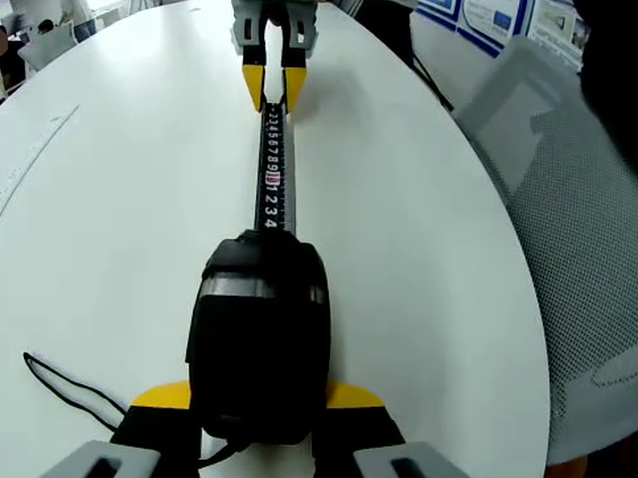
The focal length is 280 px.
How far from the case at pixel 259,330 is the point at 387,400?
Approximately 11.2cm
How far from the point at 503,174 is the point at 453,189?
Approximately 13.4cm
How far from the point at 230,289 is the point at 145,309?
Approximately 11.5cm
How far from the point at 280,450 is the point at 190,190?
Approximately 19.7cm
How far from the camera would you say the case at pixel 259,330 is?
Approximately 7.3cm
